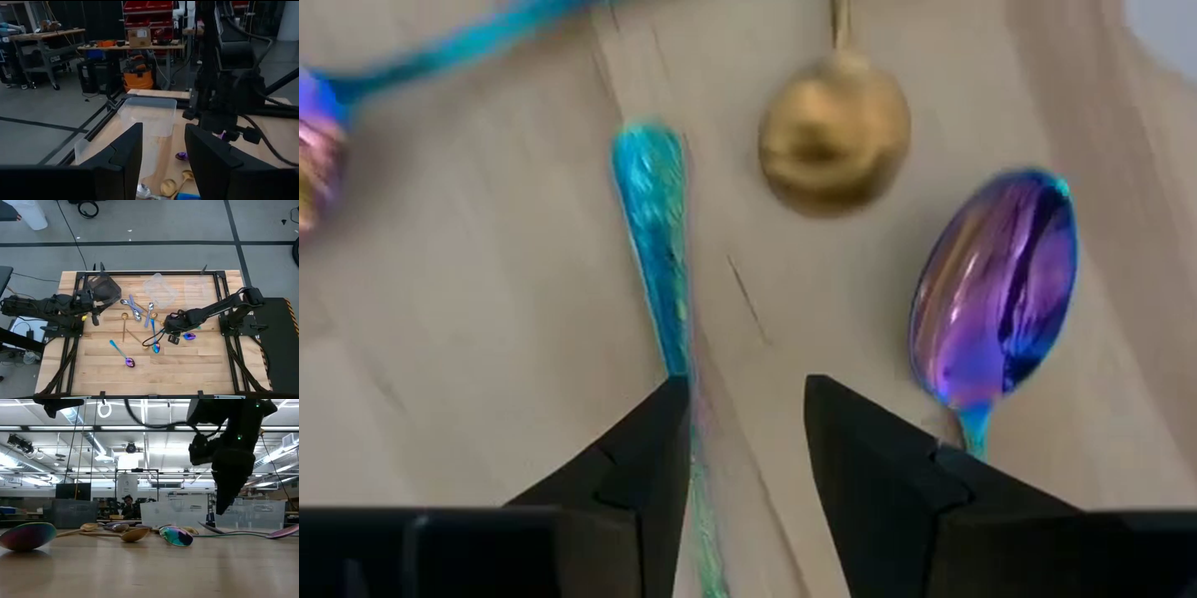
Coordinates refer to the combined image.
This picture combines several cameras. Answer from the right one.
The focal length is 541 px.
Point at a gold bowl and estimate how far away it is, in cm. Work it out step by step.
Position in the image: (835, 151)
Endpoints: (785, 82), (903, 158)
Size in pixels = √((903 − 785)² + (158 − 82)²) = 140 px
Real size ≈ 3.7 cm
Distance = focal length × real size ÷ size in pixels = 541 × 3.7 ÷ 140 = 14.3 cm
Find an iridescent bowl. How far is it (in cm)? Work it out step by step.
Position in the image: (1001, 287)
Endpoints: (936, 398), (1058, 179)
Size in pixels = √((1058 − 936)² + (398 − 179)²) = 251 px
Real size ≈ 6.0 cm
Distance = focal length × real size ÷ size in pixels = 541 × 6.0 ÷ 251 = 12.9 cm
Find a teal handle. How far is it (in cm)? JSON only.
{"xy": [658, 249], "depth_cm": 14.2}
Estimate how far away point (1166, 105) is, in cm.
15.2
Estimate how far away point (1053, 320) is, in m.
0.133
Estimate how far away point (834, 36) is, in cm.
14.4
